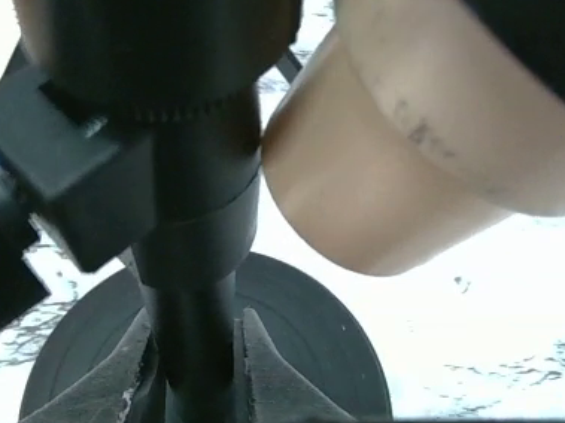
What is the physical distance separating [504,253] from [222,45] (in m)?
0.19

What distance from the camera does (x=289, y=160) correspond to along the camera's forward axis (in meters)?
0.07

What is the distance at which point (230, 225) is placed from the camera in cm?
8.0

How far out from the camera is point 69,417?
0.252 ft

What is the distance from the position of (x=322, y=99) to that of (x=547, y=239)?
0.18 meters

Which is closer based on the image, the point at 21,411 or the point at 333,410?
the point at 333,410

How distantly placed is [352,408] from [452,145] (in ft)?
0.45

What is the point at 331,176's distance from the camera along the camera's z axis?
0.214 feet

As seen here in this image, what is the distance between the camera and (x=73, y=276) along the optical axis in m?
0.21

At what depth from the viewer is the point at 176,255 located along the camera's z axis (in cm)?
8.1

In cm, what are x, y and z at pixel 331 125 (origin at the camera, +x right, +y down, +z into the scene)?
(0.5, -0.9, 6.2)

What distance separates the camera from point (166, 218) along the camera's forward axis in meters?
0.07

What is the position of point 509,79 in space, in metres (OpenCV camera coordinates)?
(0.017, -0.010, 0.046)

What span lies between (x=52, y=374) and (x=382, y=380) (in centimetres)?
10.1

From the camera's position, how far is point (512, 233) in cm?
22.1

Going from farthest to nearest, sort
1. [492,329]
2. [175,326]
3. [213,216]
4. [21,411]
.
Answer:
[492,329], [21,411], [175,326], [213,216]

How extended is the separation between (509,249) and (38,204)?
0.643 feet

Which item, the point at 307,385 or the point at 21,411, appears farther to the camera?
the point at 21,411

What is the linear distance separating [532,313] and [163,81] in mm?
185

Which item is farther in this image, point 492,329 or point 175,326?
point 492,329

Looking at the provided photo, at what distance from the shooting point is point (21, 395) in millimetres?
184

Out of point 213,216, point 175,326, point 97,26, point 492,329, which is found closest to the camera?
point 97,26

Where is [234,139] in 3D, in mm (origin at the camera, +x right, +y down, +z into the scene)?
(-6, -8, 67)
